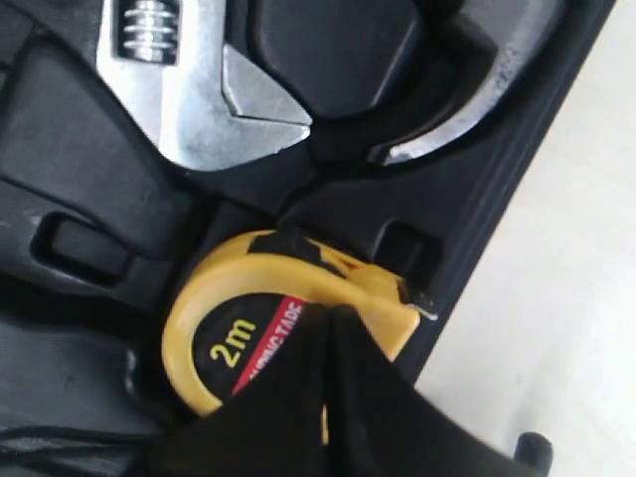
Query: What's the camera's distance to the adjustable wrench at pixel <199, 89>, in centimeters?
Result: 10.7 cm
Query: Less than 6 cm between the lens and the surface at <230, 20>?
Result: Nope
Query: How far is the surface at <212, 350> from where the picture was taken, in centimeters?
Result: 11.8 cm
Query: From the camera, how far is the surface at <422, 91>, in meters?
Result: 0.132 m
